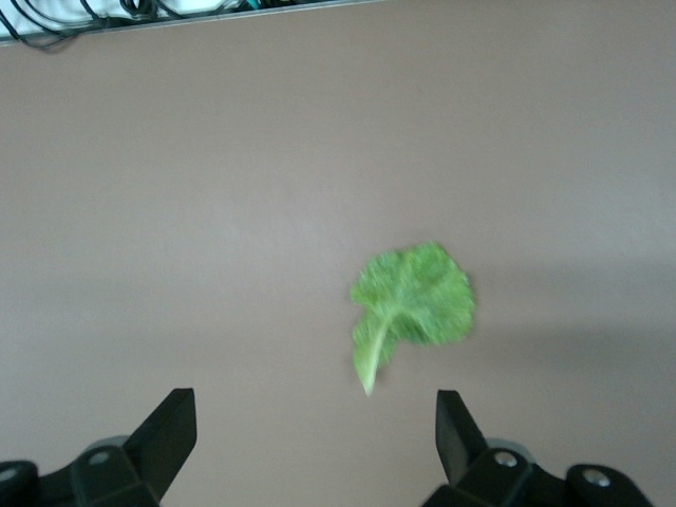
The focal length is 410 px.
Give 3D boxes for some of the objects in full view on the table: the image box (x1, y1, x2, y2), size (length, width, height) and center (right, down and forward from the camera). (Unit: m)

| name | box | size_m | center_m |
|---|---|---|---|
| green lettuce leaf | [351, 242, 475, 395] | [0.151, 0.119, 0.020] | [0.068, 0.060, 0.450] |

